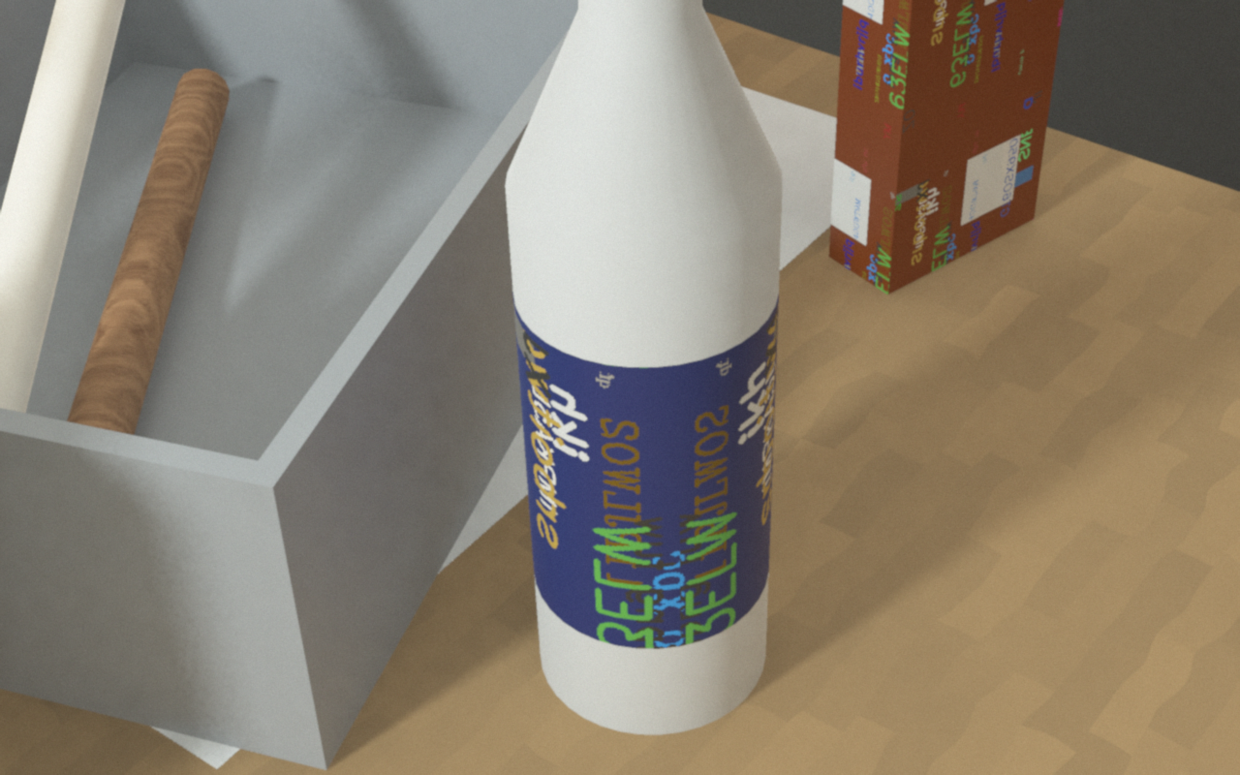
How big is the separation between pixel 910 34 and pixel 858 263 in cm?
11.6

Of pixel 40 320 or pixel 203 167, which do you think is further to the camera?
pixel 203 167

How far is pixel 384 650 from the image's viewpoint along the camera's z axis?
24.22 inches

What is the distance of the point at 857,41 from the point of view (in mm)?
725

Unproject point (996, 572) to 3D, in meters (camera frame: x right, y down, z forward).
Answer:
(0.132, 0.065, 0.647)

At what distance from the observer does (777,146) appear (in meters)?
0.87

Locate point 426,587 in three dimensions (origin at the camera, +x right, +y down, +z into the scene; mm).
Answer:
(-67, 70, 644)

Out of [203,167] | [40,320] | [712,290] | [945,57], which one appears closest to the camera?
[712,290]

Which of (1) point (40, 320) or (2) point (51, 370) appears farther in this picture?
(2) point (51, 370)

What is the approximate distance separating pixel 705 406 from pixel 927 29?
0.26 metres

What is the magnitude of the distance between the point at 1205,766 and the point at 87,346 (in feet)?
1.51

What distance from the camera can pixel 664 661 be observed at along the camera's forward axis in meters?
0.57

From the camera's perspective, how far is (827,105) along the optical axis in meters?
0.90

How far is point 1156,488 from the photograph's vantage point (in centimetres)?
67.9

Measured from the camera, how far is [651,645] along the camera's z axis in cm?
56.7

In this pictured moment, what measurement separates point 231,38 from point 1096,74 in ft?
5.31

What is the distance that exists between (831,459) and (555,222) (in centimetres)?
24.4

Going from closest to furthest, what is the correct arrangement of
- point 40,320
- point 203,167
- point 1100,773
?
point 1100,773
point 40,320
point 203,167

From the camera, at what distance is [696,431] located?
51.7 cm

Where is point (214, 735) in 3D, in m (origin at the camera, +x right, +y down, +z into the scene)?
(-0.130, 0.112, 0.593)

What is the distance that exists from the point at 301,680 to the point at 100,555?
0.233 ft

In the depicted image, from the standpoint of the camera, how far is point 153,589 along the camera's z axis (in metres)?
0.56

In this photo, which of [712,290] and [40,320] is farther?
[40,320]
